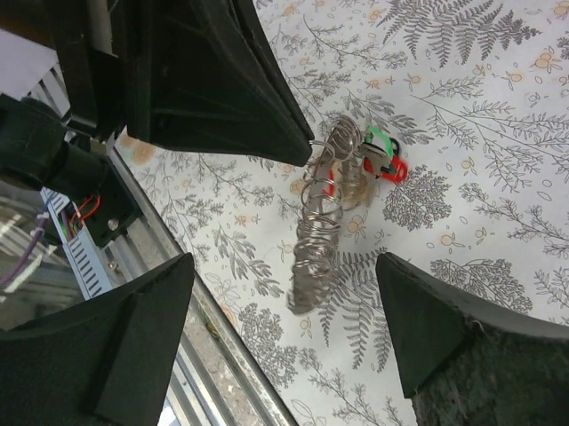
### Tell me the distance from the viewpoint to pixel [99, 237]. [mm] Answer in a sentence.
Its depth is about 430 mm.

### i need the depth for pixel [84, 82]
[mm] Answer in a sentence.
It's about 121 mm away.

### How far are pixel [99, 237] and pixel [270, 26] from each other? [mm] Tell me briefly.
About 350 mm.

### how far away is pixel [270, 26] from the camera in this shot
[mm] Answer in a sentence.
That's 455 mm.

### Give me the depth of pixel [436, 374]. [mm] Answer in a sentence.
I'd say 94 mm.

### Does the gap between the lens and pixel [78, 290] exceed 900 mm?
No

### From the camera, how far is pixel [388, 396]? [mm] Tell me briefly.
About 271 mm from the camera.

